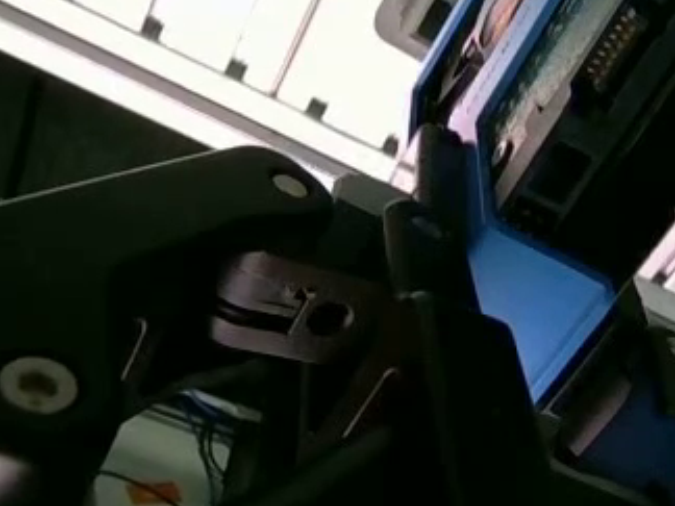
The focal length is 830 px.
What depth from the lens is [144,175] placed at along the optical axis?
0.10 metres

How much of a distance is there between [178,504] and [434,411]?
4.869 ft

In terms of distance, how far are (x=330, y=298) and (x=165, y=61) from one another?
0.31 meters

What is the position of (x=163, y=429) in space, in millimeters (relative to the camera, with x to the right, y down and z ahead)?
(-284, 294, 1407)

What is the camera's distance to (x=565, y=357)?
133mm

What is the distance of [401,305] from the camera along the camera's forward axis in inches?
3.92

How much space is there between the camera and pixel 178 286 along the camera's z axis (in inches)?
3.95

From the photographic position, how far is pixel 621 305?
0.13 metres

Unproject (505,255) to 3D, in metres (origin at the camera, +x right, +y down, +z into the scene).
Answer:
(0.026, 0.000, 0.126)

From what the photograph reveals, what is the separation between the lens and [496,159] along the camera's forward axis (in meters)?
0.14

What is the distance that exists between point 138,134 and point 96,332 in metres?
1.28

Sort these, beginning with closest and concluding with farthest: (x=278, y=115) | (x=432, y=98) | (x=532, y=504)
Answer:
(x=532, y=504), (x=432, y=98), (x=278, y=115)

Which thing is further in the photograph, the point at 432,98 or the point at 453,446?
the point at 432,98

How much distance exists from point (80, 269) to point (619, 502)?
62 mm

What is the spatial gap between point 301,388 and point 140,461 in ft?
4.64

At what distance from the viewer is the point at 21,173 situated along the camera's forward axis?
137.3cm

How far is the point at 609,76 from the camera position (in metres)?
0.12

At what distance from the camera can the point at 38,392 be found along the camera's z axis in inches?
2.86

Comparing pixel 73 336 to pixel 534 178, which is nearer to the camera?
pixel 73 336

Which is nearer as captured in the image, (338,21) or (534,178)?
(534,178)

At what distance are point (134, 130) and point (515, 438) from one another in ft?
4.24

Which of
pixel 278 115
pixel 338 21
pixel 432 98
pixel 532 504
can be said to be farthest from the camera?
pixel 278 115

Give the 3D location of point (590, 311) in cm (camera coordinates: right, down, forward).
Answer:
(4.1, 0.9, 12.9)
